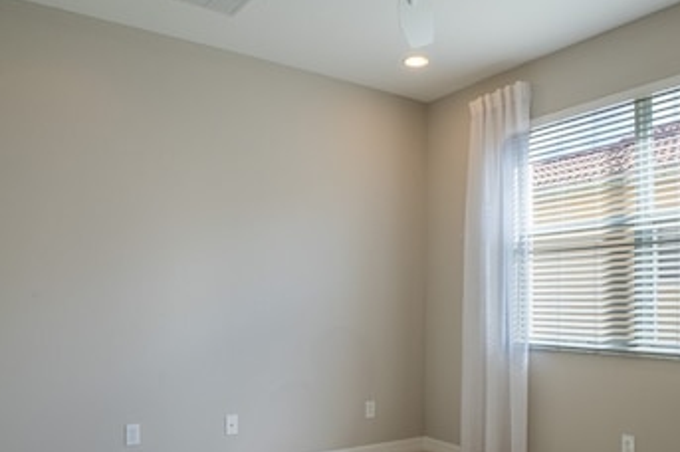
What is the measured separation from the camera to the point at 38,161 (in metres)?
3.45

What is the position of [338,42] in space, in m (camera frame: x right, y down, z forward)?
(0.00, -1.15, 3.91)

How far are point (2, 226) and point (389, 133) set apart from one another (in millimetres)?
2742

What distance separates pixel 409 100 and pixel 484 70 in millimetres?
790

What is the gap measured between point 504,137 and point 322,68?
54.6 inches

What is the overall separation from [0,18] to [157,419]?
2.39m

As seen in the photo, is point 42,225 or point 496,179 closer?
point 42,225

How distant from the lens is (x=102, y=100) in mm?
3669

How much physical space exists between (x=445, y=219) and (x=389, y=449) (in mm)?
1855

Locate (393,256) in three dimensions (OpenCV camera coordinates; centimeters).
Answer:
(44, 25, 469)

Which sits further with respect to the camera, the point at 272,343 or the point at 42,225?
the point at 272,343

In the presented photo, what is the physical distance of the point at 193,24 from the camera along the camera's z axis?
375cm

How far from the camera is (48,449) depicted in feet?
10.8

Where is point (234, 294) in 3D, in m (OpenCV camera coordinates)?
(-0.69, 0.47, 3.97)

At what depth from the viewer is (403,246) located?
187 inches

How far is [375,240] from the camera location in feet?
15.2

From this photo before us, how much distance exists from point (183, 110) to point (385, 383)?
2.45 m

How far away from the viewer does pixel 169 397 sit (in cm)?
366

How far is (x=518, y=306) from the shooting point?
3.85 meters

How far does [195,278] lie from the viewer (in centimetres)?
385
